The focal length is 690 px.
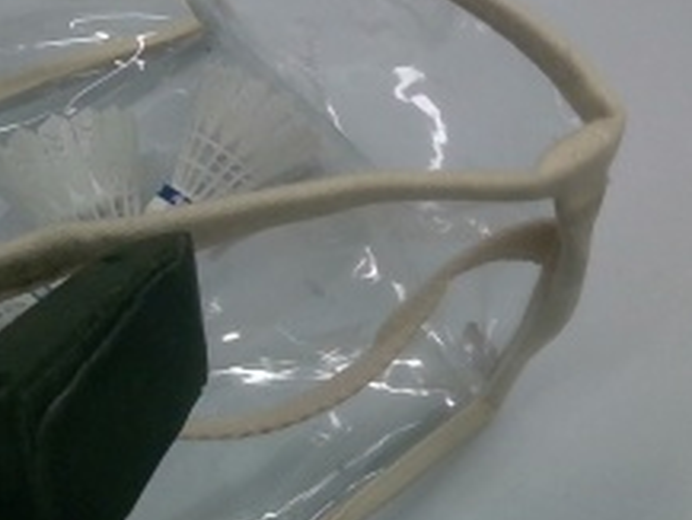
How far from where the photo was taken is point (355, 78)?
0.37m

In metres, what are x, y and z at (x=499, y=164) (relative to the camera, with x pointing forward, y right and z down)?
(0.363, 0.083, -0.052)

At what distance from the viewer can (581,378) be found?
1.059 ft

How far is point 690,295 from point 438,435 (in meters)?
0.16

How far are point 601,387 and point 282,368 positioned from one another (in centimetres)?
15.0

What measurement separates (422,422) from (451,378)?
2.4 centimetres

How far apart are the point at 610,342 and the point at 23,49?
316mm

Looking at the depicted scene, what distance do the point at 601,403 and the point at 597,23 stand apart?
0.793 ft

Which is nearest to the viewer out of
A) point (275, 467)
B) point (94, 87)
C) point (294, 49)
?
point (275, 467)

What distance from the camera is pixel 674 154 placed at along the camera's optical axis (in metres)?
0.38

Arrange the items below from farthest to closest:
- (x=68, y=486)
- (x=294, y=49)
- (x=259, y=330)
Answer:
(x=294, y=49), (x=259, y=330), (x=68, y=486)

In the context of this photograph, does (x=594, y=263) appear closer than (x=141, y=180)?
No

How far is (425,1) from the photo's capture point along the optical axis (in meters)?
0.40

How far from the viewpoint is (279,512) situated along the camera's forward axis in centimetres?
28.2

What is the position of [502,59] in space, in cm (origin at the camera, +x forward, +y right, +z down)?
(39.1, 9.2, -11.8)

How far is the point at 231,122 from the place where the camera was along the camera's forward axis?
0.966 ft

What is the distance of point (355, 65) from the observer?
37.2 centimetres

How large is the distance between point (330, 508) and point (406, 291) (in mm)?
99

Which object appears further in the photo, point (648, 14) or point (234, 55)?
point (648, 14)

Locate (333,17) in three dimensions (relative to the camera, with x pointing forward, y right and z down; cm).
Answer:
(38.2, -0.7, -13.6)

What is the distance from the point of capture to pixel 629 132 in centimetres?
38.6

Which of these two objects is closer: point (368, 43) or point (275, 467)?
point (275, 467)

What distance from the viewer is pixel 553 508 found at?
0.30m
